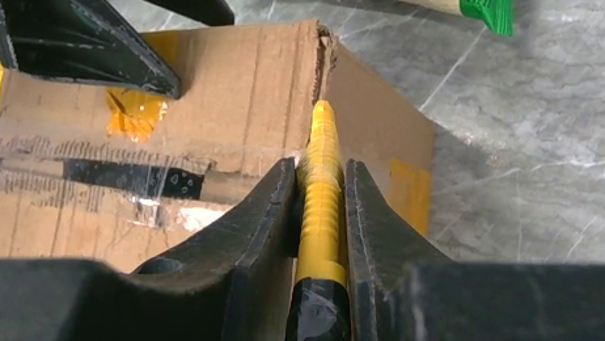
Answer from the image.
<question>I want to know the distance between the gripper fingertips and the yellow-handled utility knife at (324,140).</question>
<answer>0.01 meters.</answer>
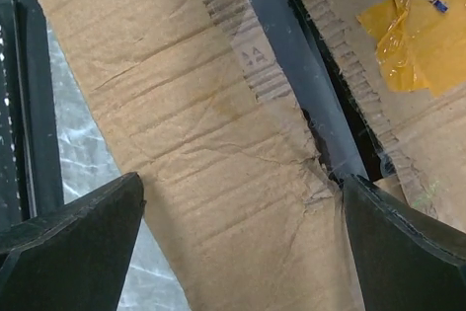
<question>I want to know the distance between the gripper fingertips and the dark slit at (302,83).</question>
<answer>0.04 meters.</answer>
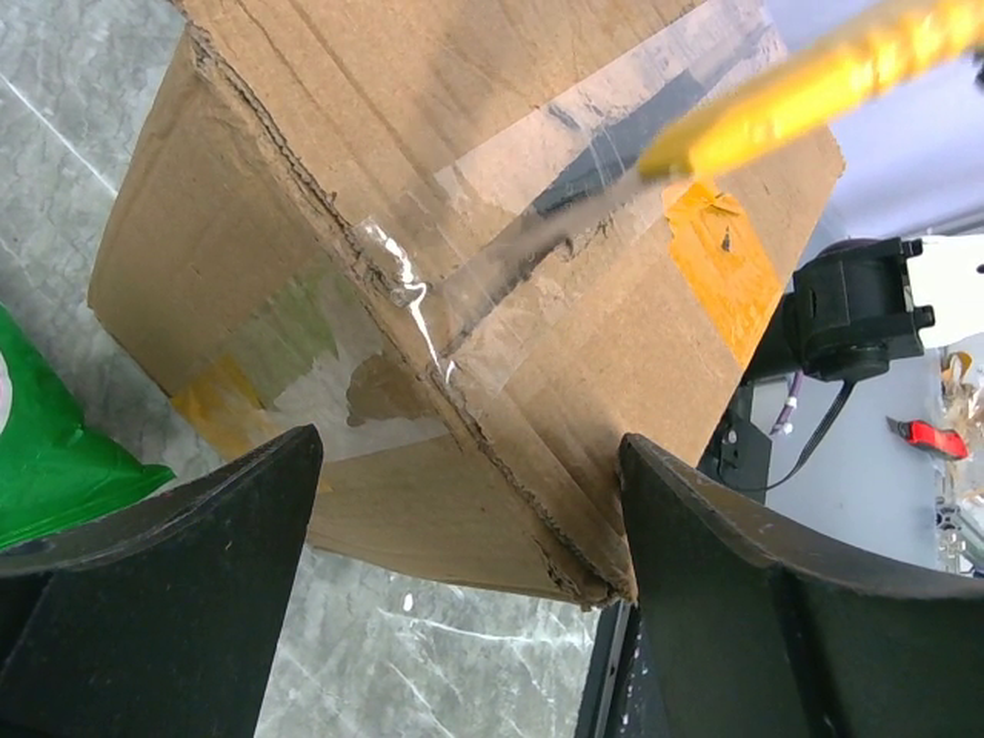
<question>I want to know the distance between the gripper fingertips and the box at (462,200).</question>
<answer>0.06 meters.</answer>
